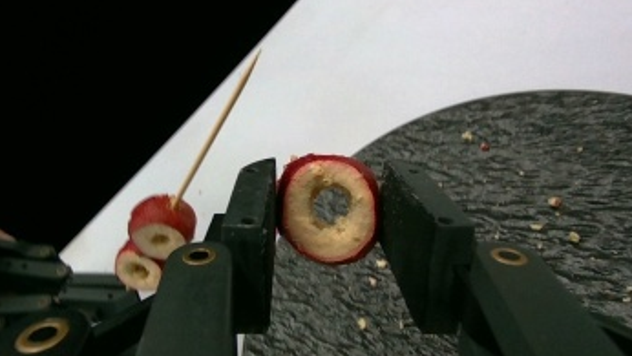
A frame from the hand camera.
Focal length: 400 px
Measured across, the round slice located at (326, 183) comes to 2.1 centimetres.
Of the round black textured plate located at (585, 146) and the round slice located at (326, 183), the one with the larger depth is the round black textured plate.
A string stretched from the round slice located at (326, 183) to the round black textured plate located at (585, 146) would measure 13.5 centimetres.
